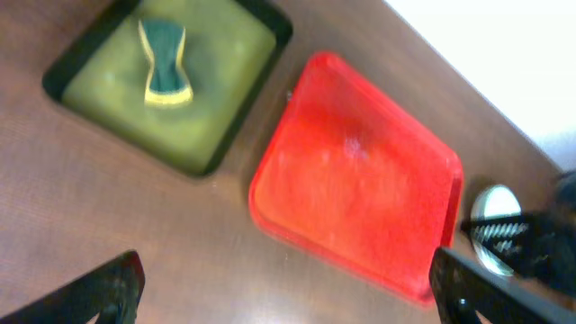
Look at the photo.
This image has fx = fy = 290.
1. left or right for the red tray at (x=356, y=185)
Right.
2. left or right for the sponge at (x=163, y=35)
Left.
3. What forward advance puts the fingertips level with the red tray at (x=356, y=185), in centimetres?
34.7 centimetres.
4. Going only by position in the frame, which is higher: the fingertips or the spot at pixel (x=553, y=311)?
The fingertips.
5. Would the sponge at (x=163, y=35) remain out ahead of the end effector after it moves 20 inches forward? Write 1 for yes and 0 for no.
0
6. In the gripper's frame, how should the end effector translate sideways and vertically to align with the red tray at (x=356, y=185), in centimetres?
Right by 11.2 centimetres, down by 17.5 centimetres.
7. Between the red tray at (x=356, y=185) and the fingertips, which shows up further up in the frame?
The red tray at (x=356, y=185).
